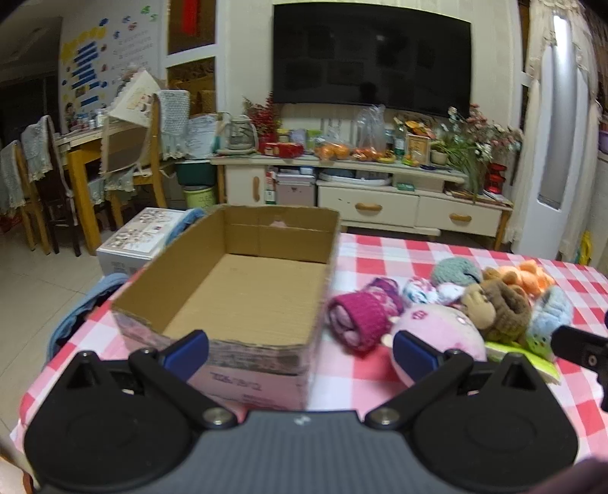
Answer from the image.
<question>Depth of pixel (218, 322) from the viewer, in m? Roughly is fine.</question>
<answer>0.35 metres.</answer>
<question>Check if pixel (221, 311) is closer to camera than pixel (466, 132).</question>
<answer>Yes.</answer>
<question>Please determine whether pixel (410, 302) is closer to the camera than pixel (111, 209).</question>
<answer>Yes.</answer>
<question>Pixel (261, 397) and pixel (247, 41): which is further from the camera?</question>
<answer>Pixel (247, 41).</answer>
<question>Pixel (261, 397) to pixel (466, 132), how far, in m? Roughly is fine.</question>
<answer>1.66 metres.</answer>
